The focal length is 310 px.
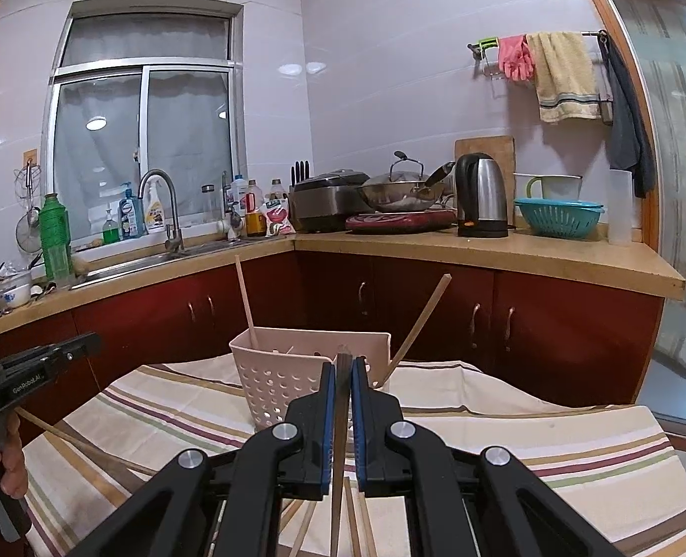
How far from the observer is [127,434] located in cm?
34.8

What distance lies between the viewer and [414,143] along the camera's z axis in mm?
1247

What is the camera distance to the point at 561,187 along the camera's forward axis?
2.298 feet

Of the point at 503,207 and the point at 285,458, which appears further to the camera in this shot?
the point at 503,207

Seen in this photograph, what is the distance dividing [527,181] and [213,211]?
1395 millimetres

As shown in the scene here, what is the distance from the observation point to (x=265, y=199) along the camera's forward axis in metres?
1.37

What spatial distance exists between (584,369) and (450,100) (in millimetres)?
1105

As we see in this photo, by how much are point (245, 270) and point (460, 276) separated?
26.00 inches

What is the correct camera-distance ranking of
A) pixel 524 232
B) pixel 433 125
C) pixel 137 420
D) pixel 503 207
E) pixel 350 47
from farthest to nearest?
pixel 350 47, pixel 433 125, pixel 524 232, pixel 503 207, pixel 137 420

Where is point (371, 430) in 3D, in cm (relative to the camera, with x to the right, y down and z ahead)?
(0.8, 4.0, 7.3)

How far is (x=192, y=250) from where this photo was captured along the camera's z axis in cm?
110.9

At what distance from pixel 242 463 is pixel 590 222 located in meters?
0.92

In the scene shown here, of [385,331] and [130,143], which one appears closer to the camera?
[385,331]

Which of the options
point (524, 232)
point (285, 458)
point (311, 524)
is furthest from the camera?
point (524, 232)

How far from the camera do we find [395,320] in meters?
0.81

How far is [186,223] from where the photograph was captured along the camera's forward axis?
1390mm

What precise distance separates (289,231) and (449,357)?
2.845 feet

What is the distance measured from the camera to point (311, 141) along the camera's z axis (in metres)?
1.74

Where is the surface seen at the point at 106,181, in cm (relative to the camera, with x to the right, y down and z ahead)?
(-118.6, -50.9, 114.4)

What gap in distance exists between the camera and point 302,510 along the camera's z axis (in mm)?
248

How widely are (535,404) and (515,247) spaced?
0.34 meters

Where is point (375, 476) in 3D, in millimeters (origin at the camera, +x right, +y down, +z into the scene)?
(8, 45, 59)

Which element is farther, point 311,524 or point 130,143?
point 130,143
